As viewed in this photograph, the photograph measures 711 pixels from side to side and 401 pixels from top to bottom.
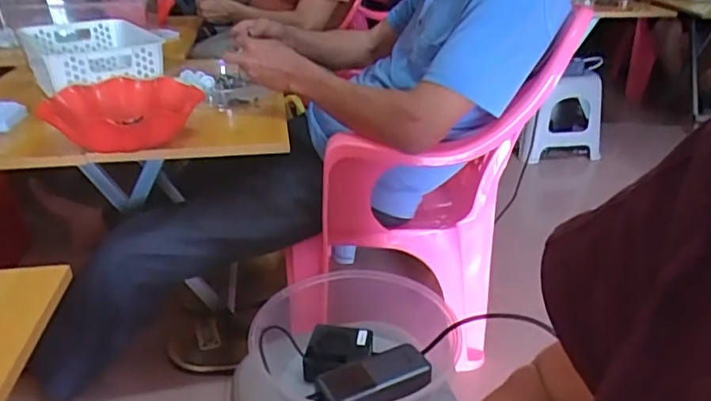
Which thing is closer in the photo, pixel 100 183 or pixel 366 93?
pixel 366 93

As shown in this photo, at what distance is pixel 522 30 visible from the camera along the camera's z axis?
2.901 ft

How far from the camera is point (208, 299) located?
1.235 m

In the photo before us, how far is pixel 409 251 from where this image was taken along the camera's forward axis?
42.40 inches

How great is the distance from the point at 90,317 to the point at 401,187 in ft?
1.940

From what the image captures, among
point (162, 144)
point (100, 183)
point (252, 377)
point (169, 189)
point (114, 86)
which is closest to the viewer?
point (252, 377)

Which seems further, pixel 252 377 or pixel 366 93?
pixel 366 93

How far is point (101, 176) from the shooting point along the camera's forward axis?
105.0cm

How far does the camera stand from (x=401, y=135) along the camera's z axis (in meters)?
0.939

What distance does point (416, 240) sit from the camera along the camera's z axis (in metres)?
1.056

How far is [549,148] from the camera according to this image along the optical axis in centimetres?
214.2

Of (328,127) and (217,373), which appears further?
(217,373)

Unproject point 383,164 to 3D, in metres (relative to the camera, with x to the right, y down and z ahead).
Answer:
(0.045, -0.058, 0.936)

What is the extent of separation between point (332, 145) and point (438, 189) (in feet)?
0.839

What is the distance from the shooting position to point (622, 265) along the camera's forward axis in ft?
0.820

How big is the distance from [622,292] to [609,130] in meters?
2.187

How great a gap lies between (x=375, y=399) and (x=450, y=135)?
0.467 metres

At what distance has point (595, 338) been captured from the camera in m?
0.258

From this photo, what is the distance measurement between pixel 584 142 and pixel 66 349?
1.870 meters

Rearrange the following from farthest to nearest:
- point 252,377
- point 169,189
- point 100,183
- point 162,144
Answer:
1. point 169,189
2. point 100,183
3. point 162,144
4. point 252,377

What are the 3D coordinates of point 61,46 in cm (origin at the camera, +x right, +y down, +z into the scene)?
(-59.2, -31.0, 116.7)

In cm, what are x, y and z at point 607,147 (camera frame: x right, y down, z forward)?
(96.1, -20.1, 220.8)

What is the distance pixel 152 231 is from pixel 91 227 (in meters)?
0.845
